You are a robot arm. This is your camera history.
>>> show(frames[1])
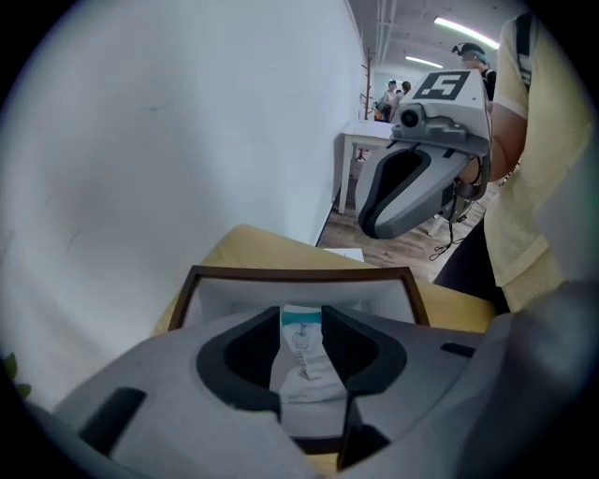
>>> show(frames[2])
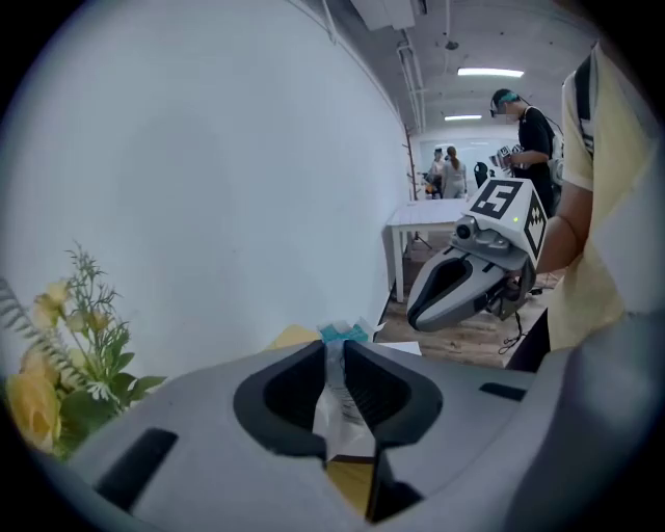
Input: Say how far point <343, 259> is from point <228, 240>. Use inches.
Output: 17.3 inches
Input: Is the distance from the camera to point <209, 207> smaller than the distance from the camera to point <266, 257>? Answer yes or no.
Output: yes
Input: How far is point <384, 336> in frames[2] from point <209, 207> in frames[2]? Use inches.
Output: 46.2 inches
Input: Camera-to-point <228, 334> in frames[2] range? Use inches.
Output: 10.7 inches
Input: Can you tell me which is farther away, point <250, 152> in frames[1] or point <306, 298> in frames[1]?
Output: point <250, 152> in frames[1]
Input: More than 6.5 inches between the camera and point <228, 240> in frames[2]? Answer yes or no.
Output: yes
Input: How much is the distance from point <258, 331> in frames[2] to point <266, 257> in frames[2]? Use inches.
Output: 6.9 inches
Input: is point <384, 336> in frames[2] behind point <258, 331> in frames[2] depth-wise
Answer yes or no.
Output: yes
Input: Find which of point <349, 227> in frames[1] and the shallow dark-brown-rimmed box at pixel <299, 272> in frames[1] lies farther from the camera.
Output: point <349, 227> in frames[1]
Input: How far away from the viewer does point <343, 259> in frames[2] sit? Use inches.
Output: 24.9 inches
